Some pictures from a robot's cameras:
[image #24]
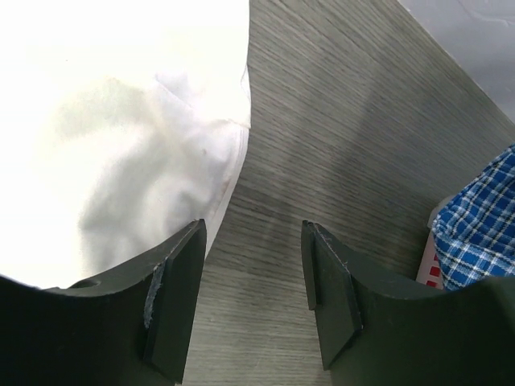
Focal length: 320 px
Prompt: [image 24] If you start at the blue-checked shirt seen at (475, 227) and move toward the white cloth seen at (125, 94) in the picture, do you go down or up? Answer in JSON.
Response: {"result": "up"}

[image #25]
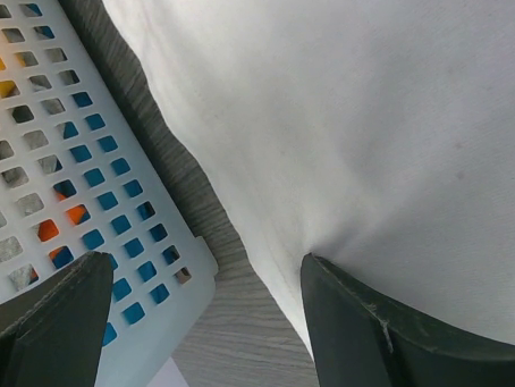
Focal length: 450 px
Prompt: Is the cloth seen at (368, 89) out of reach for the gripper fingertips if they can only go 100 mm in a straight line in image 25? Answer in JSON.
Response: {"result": false}

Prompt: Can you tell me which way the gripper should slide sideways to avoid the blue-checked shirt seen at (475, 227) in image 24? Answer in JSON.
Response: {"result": "left"}

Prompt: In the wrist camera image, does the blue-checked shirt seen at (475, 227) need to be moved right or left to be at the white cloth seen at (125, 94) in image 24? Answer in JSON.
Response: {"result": "left"}

